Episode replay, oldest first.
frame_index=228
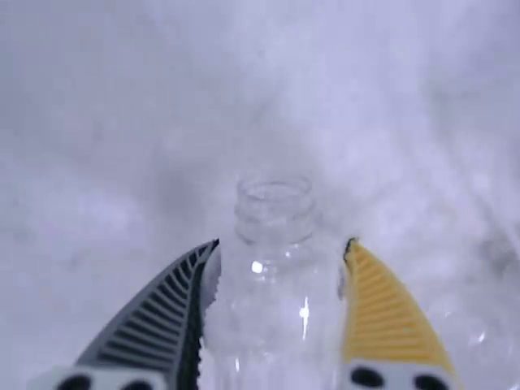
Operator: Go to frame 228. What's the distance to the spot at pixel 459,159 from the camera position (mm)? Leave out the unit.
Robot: 149
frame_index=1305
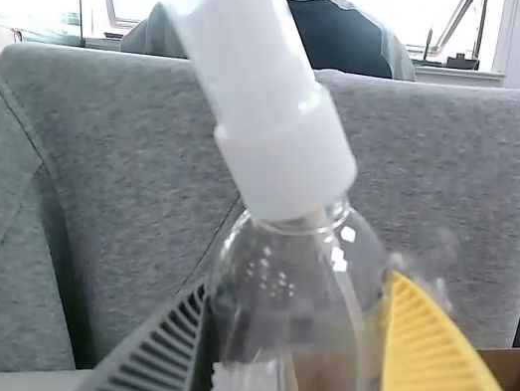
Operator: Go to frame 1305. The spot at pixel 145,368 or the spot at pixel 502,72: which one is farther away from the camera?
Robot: spot at pixel 502,72
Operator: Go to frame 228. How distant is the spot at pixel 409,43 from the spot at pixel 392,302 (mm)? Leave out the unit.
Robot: 95
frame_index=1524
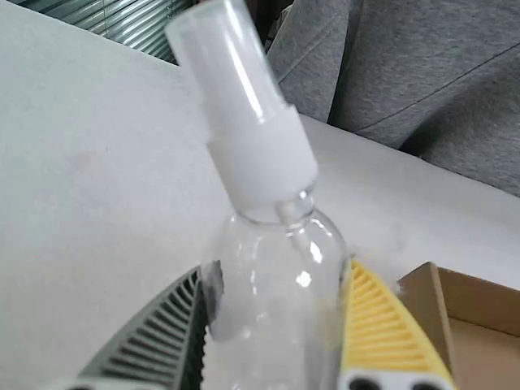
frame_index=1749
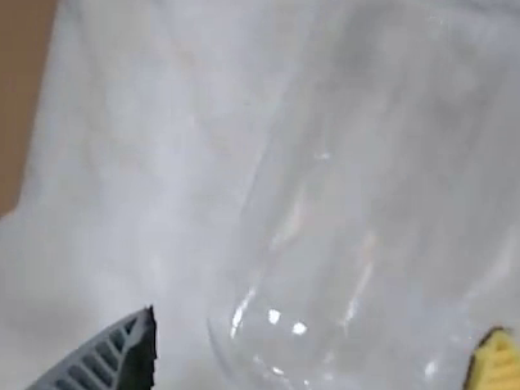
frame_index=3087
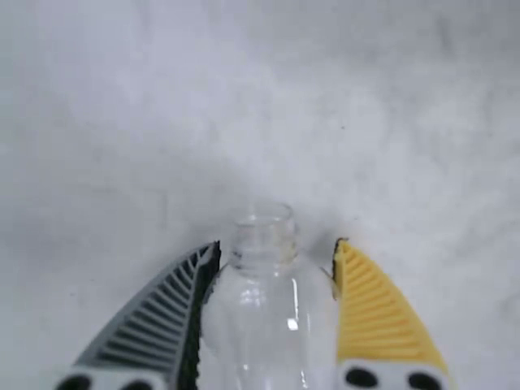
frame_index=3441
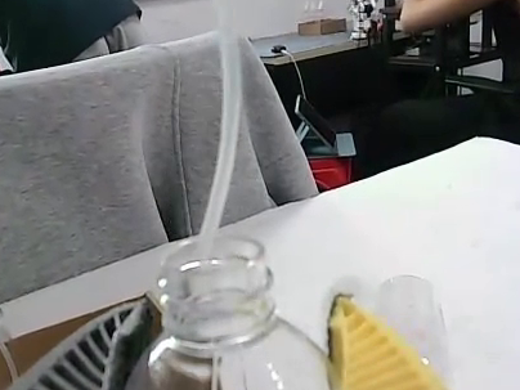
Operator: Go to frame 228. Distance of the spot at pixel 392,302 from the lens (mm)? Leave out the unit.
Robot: 100
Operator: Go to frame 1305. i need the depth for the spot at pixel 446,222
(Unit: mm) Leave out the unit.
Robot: 305
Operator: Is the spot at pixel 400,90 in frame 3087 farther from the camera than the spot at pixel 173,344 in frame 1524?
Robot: Yes
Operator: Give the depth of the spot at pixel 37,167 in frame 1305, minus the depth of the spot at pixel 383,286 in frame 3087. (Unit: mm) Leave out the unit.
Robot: 186
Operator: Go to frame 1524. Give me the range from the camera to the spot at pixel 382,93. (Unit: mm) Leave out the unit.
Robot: 383
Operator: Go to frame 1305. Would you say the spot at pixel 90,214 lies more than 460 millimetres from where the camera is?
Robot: No
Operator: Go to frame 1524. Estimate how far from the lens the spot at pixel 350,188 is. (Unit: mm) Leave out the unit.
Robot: 312
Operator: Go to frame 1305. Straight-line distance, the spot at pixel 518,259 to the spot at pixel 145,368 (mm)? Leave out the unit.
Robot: 310
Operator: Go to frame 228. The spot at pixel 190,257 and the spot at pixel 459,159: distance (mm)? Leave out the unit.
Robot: 113
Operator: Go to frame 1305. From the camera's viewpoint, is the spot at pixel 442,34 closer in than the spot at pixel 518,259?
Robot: No
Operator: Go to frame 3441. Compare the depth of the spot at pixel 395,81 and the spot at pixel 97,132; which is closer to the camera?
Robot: spot at pixel 97,132
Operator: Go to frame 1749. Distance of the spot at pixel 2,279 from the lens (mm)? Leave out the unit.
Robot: 167
